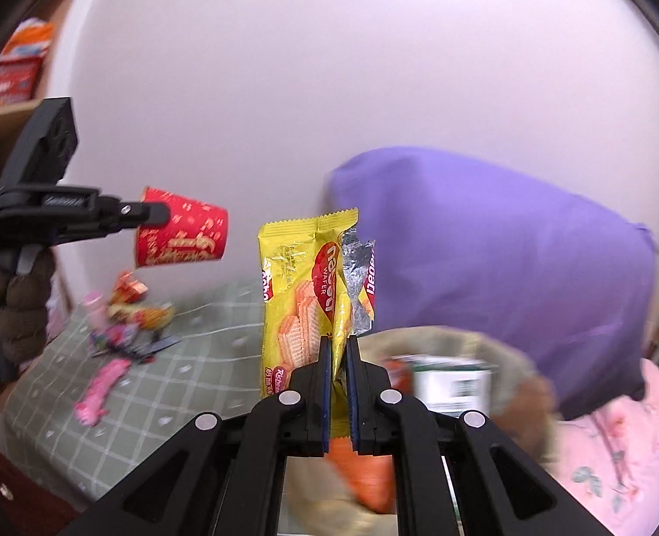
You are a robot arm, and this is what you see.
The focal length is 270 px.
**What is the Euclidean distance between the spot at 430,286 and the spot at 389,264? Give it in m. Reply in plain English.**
It comes to 0.063 m.

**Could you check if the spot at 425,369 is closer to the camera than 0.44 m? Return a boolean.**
True

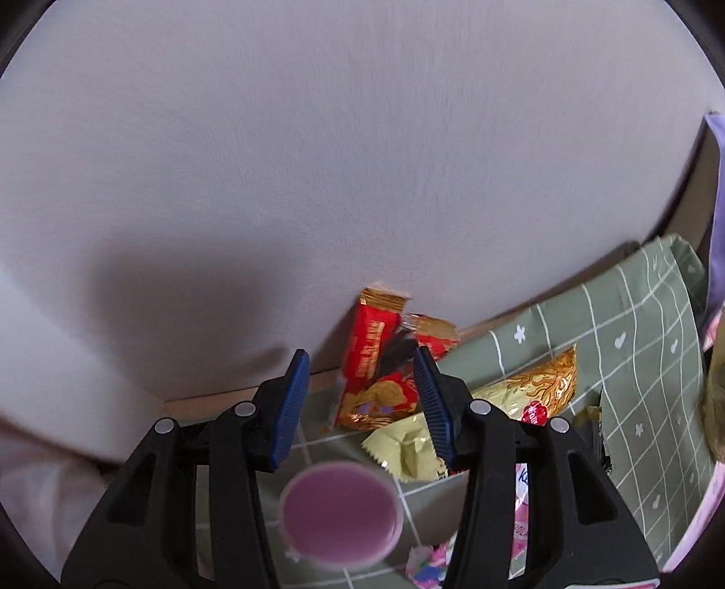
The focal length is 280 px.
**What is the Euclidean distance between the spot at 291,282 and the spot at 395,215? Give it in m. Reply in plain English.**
It comes to 0.042 m.

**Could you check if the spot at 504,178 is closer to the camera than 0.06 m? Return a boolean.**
False

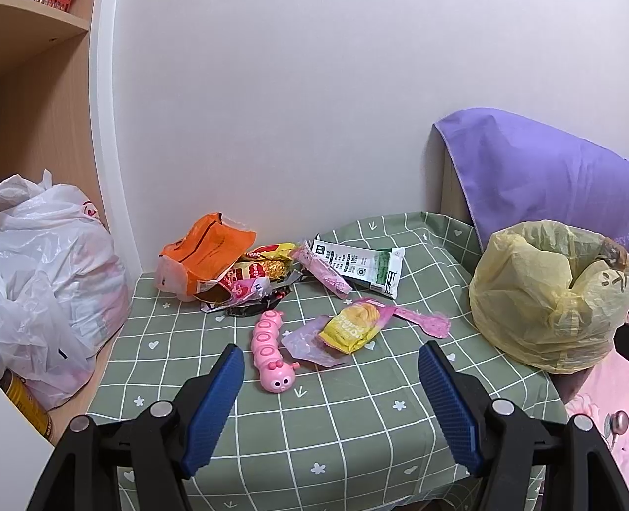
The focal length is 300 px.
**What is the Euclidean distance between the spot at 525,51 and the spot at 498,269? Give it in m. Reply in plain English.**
It comes to 0.549 m.

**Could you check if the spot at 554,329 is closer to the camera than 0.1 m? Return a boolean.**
False

